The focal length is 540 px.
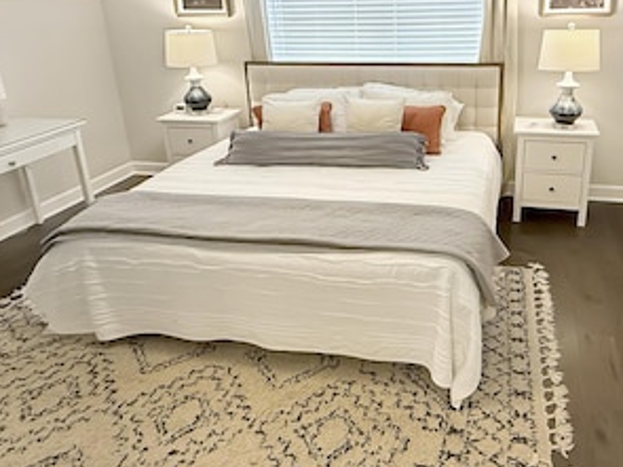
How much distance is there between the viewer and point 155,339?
2861 millimetres

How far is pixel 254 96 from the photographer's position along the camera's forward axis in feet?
14.5

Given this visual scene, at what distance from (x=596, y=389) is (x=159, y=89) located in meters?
4.16

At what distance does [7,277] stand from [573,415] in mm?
3254

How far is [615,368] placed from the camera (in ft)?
7.43

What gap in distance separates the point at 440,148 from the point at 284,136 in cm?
100

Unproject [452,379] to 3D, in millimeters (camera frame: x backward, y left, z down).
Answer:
(-2175, -588, 572)

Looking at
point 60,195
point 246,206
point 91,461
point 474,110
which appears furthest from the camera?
point 60,195

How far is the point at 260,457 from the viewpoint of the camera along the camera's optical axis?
2114 mm

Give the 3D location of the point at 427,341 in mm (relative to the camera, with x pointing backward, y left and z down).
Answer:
(-2232, -499, 431)

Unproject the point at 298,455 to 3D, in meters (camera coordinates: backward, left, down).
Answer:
(-2.10, 0.02, 0.79)

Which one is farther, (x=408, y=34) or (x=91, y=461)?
(x=408, y=34)

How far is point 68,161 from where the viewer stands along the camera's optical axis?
4627 mm

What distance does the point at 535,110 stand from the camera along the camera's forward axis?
3.80 metres

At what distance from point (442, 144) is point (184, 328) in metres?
1.93

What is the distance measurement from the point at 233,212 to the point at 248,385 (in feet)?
2.56

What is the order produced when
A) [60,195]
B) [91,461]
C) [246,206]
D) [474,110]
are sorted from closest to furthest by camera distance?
[91,461] → [246,206] → [474,110] → [60,195]

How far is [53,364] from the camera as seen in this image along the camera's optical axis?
109 inches

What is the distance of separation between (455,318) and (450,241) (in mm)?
308

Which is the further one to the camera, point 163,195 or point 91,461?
point 163,195

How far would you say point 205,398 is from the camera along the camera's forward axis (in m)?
2.43

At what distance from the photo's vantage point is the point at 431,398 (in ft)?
7.43

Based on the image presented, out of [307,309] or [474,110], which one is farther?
[474,110]
